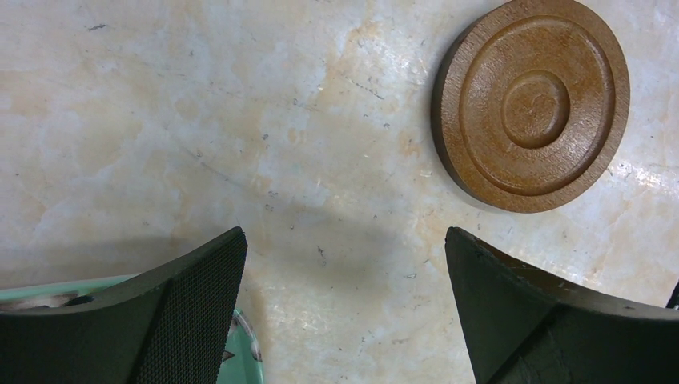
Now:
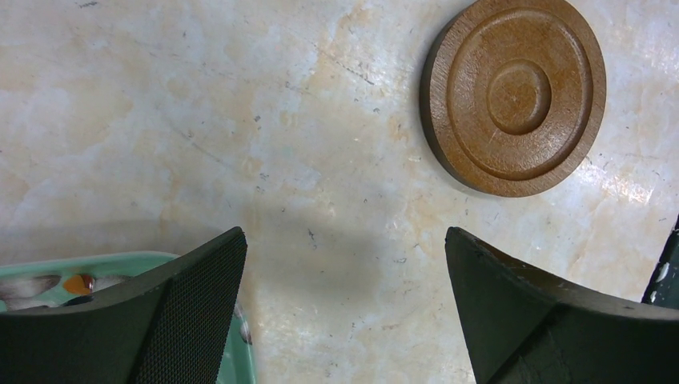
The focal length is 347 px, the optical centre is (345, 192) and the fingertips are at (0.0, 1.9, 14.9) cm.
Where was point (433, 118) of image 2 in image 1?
[444, 134]
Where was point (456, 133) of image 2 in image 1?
[468, 148]
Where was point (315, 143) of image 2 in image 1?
[324, 160]
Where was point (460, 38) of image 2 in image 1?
[473, 49]
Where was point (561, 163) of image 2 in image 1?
[579, 177]
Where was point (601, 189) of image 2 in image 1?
[622, 201]
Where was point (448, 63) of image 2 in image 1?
[461, 76]
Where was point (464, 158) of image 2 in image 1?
[477, 173]
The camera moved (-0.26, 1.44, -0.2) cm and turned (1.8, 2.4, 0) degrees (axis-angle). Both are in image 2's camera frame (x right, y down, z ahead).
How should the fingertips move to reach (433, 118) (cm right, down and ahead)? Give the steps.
Same point in image 1: (444, 134)
Lens distortion: small
With the camera's turn undone = (444, 134) rotated by (-1.8, -2.4, 0) degrees = (428, 146)
Disparity in y = 146 - 118 = 28 px
Pixels from centre = 146 - 192 = -46 px
Depth = (focal length * move down - pixels from centre * move ahead) / disparity = (347 * 1.44 - (-46) * (-0.2)) / 28 = (499.68 - 9.2) / 28 = 490.48 / 28 = 17.5 cm
Right of the camera = (x - centre x) * depth / focal length = (433 - 345) * 17.5 / 347 = 4.4 cm
Down from the camera = (y - centre y) * depth / focal length = (118 - 192) * 17.5 / 347 = -3.7 cm
Offset = (right, down, depth) - fingertips = (4.4, -3.7, 17.5) - (0.0, 1.9, 14.9) = (4.4, -5.6, 2.6) cm
Between the fingers? no
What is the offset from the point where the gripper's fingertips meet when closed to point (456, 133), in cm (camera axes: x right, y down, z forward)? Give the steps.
Same point in image 1: (468, 148)
Lens distortion: small
With the camera's turn undone = (468, 148) rotated by (-1.8, -2.4, 0) degrees = (451, 160)
Disparity in y = 160 - 133 = 27 px
Pixels from centre = 160 - 192 = -32 px
Depth = (focal length * move down - pixels from centre * move ahead) / disparity = (347 * 1.44 - (-32) * (-0.2)) / 27 = (499.68 - 6.4) / 27 = 493.28 / 27 = 18.3 cm
Right of the camera = (x - centre x) * depth / focal length = (456 - 345) * 18.3 / 347 = 5.9 cm
Down from the camera = (y - centre y) * depth / focal length = (133 - 192) * 18.3 / 347 = -3.1 cm
Offset = (right, down, depth) - fingertips = (5.9, -3.1, 18.3) - (0.0, 1.9, 14.9) = (5.9, -5.0, 3.4) cm
Between the fingers? no
